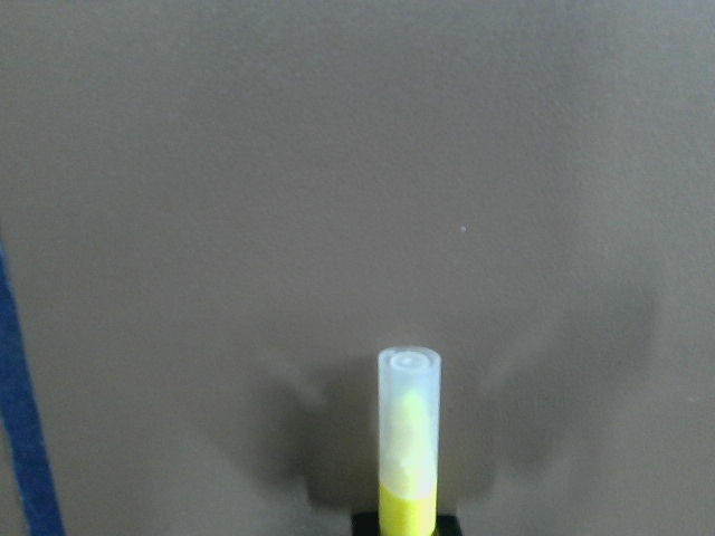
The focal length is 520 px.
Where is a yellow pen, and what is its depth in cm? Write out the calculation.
Location: (408, 369)
Edge pixels: (379, 441), (437, 441)
Size in pixels = 437 - 379 = 58 px
Actual size ~ 1.5 cm
Depth = focal length * actual size / size in pixels = 520 * 1.5 / 58 = 13.4 cm
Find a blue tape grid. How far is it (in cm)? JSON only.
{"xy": [18, 408], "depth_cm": 13.7}
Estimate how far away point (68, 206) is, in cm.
12.5
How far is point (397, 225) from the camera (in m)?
0.131
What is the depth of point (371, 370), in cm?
14.1
